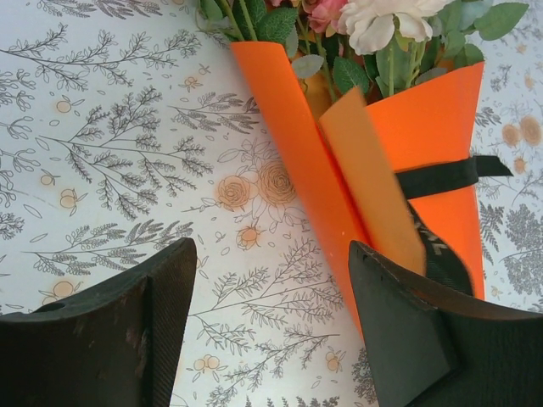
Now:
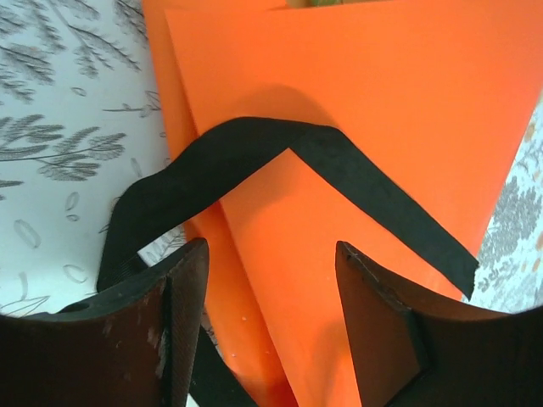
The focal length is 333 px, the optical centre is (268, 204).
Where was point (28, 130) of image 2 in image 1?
[148, 227]
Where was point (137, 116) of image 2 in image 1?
[198, 212]
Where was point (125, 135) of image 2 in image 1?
[193, 222]
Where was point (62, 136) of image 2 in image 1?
[163, 228]
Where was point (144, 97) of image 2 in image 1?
[200, 201]
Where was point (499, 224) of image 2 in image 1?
[525, 249]
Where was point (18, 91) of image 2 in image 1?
[143, 210]
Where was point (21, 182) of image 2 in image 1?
[146, 254]
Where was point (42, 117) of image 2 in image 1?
[154, 220]
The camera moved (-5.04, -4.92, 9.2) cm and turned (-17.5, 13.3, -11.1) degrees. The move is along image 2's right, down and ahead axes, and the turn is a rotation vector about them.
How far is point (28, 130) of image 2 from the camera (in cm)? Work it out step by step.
Match in image 1: (148, 227)
Lens distortion: small
Without the rotation = (148, 227) rotated by (17.5, -13.3, 11.1) degrees = (52, 84)
Parallax in y = 84 - 130 = -46 px
Pixels from centre = 84 - 204 = -120 px
Depth = (focal length * move down - pixels from centre * move ahead) / parallax = (333 * (-4.92) - (-120) * 9.2) / (-46) = (-1638.36 - (-1104)) / (-46) = -534.36 / (-46) = 11.6 cm
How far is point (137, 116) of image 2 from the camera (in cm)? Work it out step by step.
Match in image 1: (198, 212)
Lens distortion: small
Without the rotation = (198, 212) rotated by (17.5, -13.3, 11.1) degrees = (116, 80)
Parallax in y = 80 - 116 = -36 px
Pixels from centre = 80 - 204 = -124 px
Depth = (focal length * move down - pixels from centre * move ahead) / parallax = (333 * (-4.92) - (-124) * 9.2) / (-36) = (-1638.36 - (-1140.8)) / (-36) = -497.56 / (-36) = 13.8 cm
